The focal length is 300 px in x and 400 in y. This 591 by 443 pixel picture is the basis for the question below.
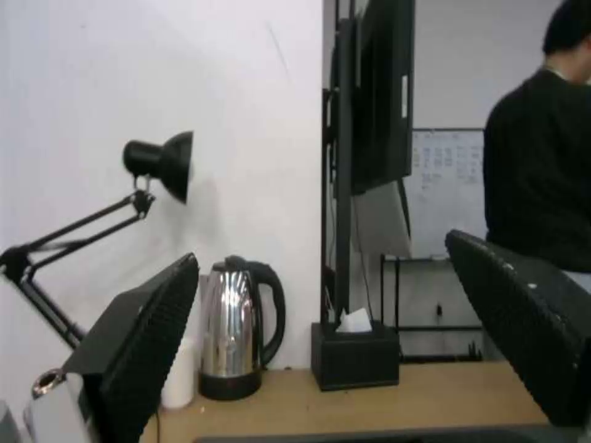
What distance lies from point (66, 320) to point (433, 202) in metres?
2.719

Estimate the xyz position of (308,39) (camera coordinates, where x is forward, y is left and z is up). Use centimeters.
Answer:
(80.1, -4.0, 37.0)

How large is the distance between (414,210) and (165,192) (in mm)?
2372

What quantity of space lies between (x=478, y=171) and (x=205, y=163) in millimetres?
2673

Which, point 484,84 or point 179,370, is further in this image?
point 484,84

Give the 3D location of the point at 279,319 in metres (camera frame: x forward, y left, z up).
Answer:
(0.750, 0.036, -0.179)

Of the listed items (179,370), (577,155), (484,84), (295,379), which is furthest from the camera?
(484,84)

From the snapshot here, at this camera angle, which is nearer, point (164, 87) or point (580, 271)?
point (164, 87)

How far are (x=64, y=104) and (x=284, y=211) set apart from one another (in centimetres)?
60.1

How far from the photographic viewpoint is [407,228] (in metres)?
1.806

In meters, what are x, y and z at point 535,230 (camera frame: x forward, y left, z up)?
(1.089, -0.886, -0.018)

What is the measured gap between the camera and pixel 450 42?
262.4 centimetres

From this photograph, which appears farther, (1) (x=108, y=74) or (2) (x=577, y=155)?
(2) (x=577, y=155)

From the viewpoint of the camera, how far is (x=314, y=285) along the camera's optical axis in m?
0.820

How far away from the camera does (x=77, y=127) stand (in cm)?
76.9

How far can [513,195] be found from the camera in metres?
1.141

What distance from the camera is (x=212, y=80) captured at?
0.789 m

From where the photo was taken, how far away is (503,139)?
46.29 inches

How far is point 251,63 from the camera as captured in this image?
2.604 ft

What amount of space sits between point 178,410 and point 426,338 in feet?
8.849

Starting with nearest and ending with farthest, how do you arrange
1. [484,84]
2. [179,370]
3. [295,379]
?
[179,370]
[295,379]
[484,84]

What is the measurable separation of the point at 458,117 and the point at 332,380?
255.3 centimetres

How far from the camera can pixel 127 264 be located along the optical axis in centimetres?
79.6
